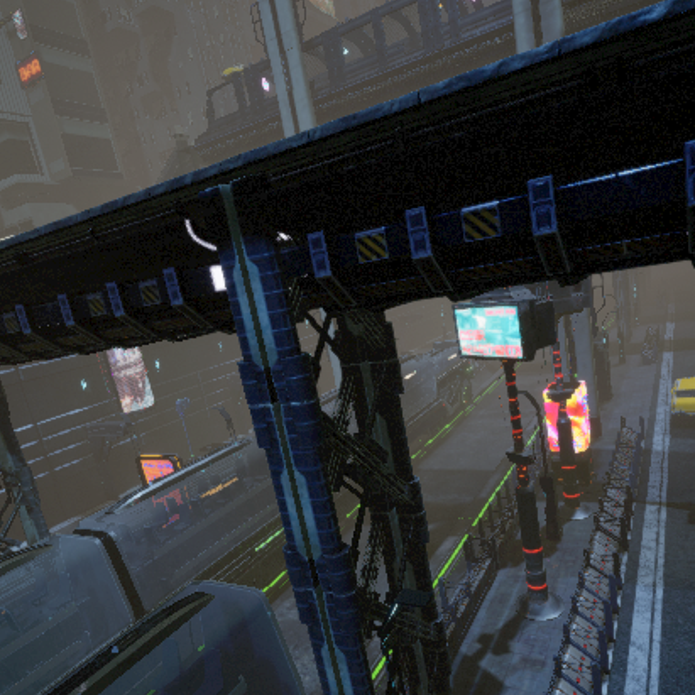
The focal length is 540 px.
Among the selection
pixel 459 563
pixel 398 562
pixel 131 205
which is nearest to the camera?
pixel 131 205

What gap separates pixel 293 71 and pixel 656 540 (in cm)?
3050

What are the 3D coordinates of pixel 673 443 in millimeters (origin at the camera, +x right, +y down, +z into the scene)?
(16023, 4769, 25209)

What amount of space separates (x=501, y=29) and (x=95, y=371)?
2957 cm

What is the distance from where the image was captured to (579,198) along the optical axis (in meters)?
5.23

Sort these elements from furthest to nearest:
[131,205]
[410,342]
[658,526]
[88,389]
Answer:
[410,342] > [88,389] > [658,526] > [131,205]

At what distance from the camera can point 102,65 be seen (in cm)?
7255

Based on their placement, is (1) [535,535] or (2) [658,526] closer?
(1) [535,535]

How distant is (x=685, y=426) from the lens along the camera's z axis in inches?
1064

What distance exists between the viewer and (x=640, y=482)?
22.0 meters

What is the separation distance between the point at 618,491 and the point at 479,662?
1030cm

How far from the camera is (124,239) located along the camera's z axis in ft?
27.2

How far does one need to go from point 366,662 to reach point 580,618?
27.9 ft

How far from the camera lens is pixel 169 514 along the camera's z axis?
19.6m

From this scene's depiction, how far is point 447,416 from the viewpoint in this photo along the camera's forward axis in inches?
1450

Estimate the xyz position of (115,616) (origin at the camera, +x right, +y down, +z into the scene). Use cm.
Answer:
(-673, 791, 1558)

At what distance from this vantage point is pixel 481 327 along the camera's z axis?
14.3 metres

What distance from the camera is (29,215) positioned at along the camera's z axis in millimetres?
52737

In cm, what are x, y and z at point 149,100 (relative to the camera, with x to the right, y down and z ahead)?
(-2407, -2995, 7163)

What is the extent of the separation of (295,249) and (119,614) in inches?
539

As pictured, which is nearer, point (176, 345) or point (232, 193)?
point (232, 193)

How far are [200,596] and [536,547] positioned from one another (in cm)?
952

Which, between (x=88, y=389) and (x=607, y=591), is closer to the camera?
(x=607, y=591)
